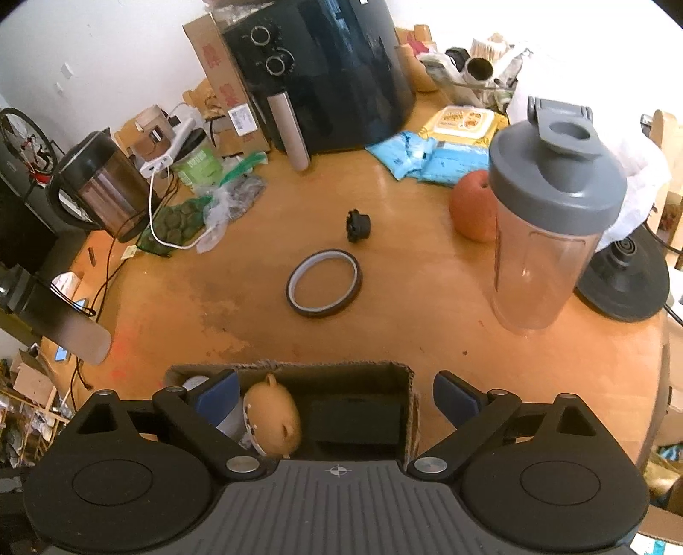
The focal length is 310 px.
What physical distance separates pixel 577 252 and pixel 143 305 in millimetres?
573

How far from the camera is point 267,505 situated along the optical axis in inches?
1.80

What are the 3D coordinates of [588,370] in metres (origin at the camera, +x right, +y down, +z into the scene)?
(0.229, 0.067, 0.220)

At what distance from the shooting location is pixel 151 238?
0.511 m

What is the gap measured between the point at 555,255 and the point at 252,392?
24.7 cm

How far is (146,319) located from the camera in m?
0.452

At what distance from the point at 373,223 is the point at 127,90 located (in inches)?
51.73

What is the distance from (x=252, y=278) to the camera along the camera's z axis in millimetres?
414

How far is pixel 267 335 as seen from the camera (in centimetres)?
35.7

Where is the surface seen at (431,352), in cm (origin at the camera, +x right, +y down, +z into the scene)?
(8.7, 5.1, 28.6)

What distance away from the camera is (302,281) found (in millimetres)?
381

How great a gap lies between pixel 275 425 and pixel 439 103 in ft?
2.004

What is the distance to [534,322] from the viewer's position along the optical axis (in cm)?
24.0

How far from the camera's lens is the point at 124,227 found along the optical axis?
619 mm

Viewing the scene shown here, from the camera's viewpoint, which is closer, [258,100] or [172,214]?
[258,100]

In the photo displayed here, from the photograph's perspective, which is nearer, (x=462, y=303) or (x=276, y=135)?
(x=462, y=303)

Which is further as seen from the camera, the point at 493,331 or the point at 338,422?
the point at 493,331

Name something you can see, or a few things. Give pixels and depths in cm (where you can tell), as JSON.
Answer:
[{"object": "shaker bottle", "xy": [550, 214], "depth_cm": 13.3}, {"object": "cardboard box", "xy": [290, 368], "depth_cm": 24.1}, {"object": "bear-shaped case", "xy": [273, 416], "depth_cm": 23.4}, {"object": "small cap", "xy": [358, 225], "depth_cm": 35.9}, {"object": "tape ring", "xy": [324, 282]}, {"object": "apple", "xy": [471, 205], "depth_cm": 29.4}]
